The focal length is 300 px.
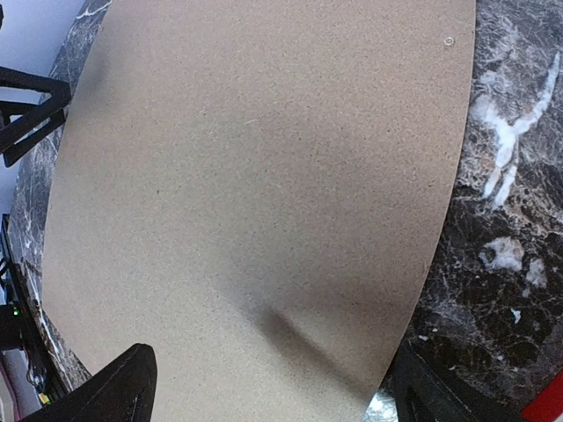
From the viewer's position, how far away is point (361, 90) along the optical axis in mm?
108

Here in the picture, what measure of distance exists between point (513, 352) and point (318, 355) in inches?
2.98

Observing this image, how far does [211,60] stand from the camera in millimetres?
145

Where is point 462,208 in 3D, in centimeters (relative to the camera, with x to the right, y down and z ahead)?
(6.5, -0.1, 9.0)

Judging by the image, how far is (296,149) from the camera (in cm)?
12.0

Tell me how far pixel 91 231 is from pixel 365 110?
19.8 centimetres

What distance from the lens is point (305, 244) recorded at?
11.5 centimetres

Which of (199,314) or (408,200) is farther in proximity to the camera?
(199,314)

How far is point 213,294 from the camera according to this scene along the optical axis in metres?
0.14

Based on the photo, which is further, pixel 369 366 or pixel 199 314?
pixel 199 314

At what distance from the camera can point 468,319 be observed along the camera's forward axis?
0.281 feet

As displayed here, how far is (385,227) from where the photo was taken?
102 millimetres

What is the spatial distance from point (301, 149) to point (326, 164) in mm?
13

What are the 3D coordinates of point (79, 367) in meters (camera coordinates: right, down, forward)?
(-0.178, 0.143, 0.212)

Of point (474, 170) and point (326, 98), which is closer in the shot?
point (474, 170)

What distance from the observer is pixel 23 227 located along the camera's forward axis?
30.4cm

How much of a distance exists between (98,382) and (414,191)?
116 millimetres

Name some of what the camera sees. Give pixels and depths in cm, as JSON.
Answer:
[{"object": "board", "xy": [264, 158], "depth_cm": 12.6}]
